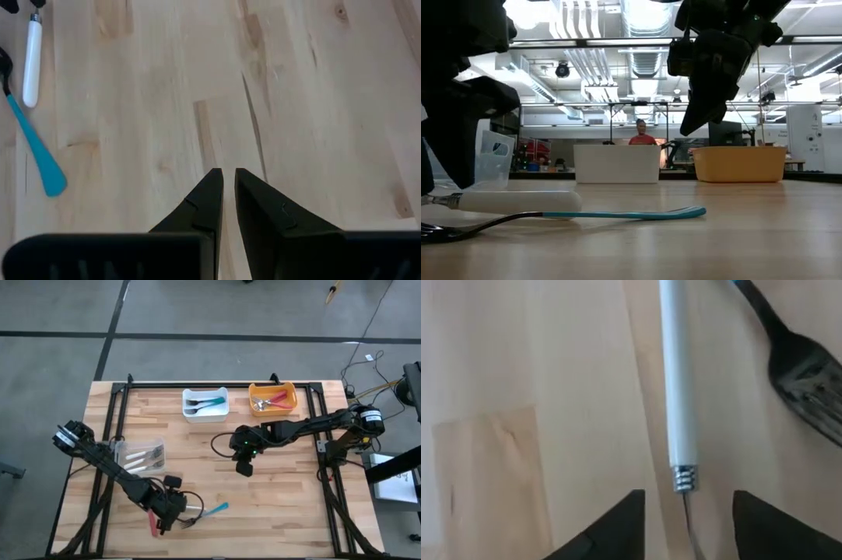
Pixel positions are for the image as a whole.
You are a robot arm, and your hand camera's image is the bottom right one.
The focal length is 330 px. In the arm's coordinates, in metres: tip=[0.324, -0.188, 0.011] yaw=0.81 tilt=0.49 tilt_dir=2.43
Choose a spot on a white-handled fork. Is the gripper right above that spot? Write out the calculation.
White-handled fork: pixel (673, 372)
Going straight down, the gripper lands at: (687, 502)
Gap right in the image ≈ -0.005 m
Gap up in the image ≈ 0.049 m
Image right, in the arm's axes = (cos(yaw), sin(yaw)) = (cos(0.81), sin(0.81)) = (0.689, 0.724)
Image up, in the arm's axes = (-sin(yaw), cos(yaw)) = (-0.724, 0.689)
Move = gap right × image right + gap up × image up = -0.005 × (0.689, 0.724) + 0.049 × (-0.724, 0.689) = (-0.039, 0.030) m
Target = tip + move = (0.324, -0.188) + (-0.039, 0.030) = (0.285, -0.158) m
Distance to move = √((-0.039)² + 0.030²) = 0.049 m
Lined up (within 0.02 m)? 0.049 ≥ 0.02, so no
